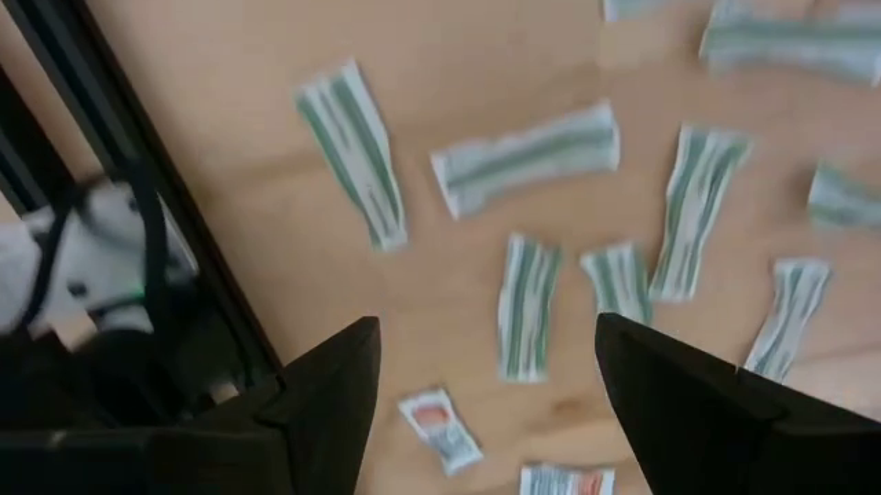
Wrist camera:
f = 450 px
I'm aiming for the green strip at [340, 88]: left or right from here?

left

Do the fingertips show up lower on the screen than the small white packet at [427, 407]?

no

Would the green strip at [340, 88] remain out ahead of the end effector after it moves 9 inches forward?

no

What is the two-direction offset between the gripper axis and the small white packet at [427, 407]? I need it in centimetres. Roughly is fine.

2 centimetres to the left / 13 centimetres down

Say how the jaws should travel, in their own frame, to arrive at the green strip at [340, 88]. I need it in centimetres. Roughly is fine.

6 centimetres to the left / 6 centimetres up / 12 centimetres forward

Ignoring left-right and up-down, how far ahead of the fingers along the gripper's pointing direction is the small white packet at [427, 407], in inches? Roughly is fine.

~5 inches

